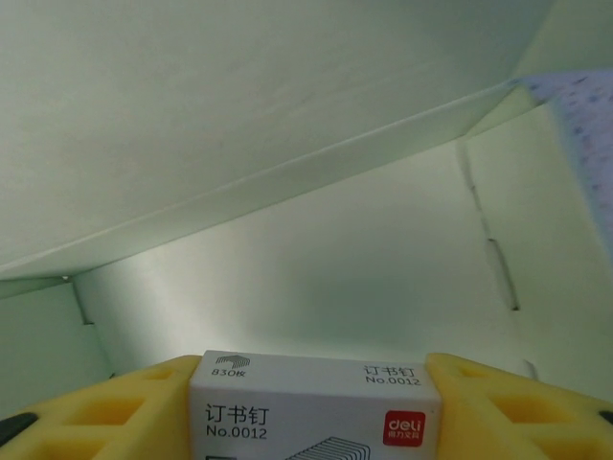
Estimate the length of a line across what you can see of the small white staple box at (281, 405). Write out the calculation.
Real size ≈ 5.1 cm
Edges: (190, 405), (441, 405)
Size in the image = 441 - 190 = 251 px
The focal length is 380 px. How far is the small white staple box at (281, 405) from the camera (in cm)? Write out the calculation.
Distance from the camera = focal length * real size / size in the image = 380 * 5.1 / 251 = 7.7 cm
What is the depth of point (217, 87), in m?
0.06
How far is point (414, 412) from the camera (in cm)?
7.4
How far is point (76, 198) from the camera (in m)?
0.08
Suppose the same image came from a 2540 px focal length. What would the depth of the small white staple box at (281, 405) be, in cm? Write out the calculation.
Distance from the camera = focal length * real size / size in the image = 2540 * 5.1 / 251 = 51.6 cm
